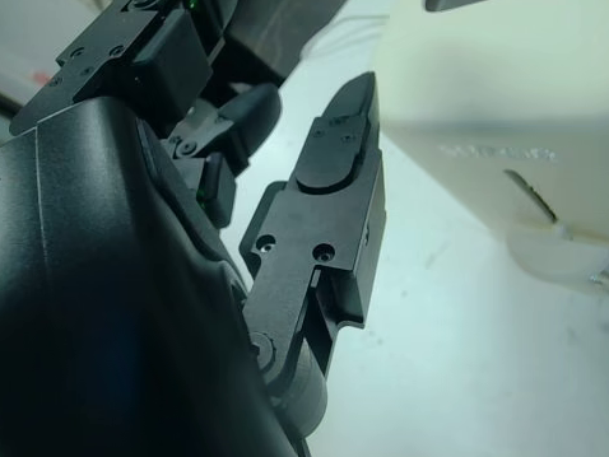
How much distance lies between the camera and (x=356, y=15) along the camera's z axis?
42.0 centimetres

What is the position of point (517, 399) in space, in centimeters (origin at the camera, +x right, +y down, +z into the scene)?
(10.9, 8.7, 21.7)

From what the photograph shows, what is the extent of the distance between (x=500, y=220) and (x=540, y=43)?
8.7 cm

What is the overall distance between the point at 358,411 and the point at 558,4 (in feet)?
0.799

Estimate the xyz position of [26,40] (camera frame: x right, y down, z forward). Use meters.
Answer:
(-2.225, -1.508, 2.677)

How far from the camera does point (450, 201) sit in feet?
0.909

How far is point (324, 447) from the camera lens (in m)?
0.271

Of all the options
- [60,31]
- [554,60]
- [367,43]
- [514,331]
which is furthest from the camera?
[60,31]

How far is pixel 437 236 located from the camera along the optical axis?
0.897 feet

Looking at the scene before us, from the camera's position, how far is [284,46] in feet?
6.496

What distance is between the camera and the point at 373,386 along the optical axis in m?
0.264

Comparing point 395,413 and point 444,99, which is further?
point 395,413

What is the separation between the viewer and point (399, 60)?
0.461 ft

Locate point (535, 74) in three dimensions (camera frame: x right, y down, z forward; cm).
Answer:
(6.0, -4.1, 10.4)

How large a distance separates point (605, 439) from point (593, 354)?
37 mm

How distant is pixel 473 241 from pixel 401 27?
0.157 metres

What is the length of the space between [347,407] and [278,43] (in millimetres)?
2109

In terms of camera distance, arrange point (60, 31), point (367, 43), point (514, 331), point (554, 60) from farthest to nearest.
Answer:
point (60, 31) → point (367, 43) → point (514, 331) → point (554, 60)

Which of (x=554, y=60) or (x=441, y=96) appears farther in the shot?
(x=441, y=96)

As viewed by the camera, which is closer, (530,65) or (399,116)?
(530,65)

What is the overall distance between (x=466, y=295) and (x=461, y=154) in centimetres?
14.2

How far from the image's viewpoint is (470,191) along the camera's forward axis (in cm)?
15.8

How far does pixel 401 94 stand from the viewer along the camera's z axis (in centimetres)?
13.5
